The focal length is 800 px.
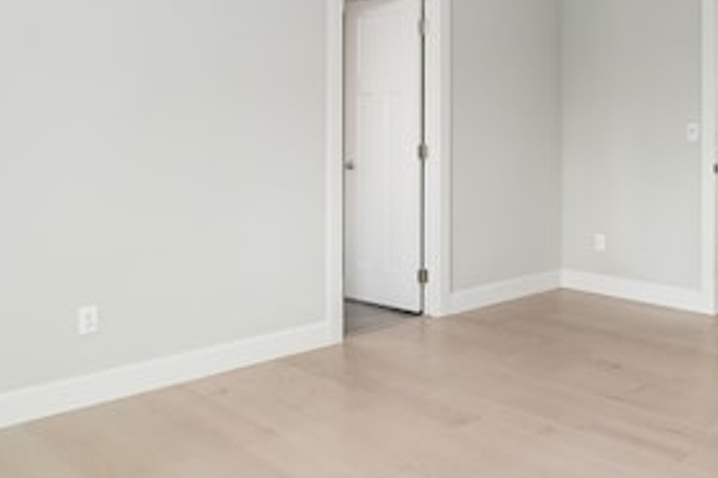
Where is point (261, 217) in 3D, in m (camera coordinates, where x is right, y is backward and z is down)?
(-0.48, -4.34, -0.13)

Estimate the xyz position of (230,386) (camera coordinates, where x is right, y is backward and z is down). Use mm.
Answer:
(-563, -4091, 668)

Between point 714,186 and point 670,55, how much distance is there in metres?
0.92

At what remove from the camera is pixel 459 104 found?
5.07 metres

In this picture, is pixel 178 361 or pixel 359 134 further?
pixel 359 134

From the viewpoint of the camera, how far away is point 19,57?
358 cm

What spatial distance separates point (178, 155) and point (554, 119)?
9.18 ft

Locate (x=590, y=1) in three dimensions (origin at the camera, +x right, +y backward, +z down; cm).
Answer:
(164, -535, -169)

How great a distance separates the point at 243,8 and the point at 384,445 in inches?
88.3

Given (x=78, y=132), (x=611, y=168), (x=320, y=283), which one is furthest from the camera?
(x=611, y=168)

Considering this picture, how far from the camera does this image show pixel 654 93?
506 cm

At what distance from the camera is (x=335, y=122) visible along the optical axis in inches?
176

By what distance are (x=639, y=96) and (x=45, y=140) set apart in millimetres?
3560

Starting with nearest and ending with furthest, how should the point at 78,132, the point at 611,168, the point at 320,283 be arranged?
the point at 78,132 < the point at 320,283 < the point at 611,168

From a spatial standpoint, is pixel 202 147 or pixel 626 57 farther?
pixel 626 57

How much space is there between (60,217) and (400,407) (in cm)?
167

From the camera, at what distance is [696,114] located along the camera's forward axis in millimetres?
4833

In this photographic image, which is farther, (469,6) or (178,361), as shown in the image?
(469,6)

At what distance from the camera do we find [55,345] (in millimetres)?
3854

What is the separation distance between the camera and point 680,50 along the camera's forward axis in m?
4.86

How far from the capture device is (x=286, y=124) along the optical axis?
4340mm

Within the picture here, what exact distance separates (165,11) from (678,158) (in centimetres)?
324

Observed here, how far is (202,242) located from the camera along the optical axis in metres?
4.18
